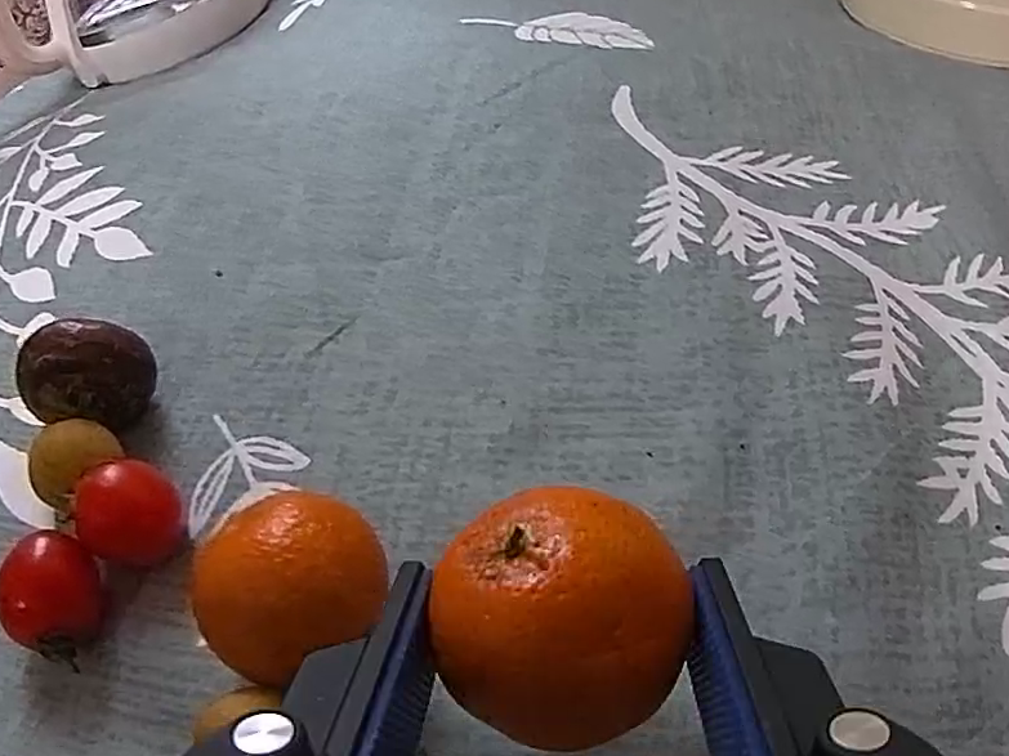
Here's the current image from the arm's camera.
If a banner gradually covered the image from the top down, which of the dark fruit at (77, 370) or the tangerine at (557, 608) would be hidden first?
The dark fruit.
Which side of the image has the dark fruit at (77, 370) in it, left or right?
Left.
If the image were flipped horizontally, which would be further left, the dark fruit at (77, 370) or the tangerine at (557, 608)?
The tangerine.
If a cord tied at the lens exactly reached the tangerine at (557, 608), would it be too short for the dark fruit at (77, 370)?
Yes.
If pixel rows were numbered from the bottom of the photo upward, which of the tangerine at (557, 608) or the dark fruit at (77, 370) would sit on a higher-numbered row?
The dark fruit.
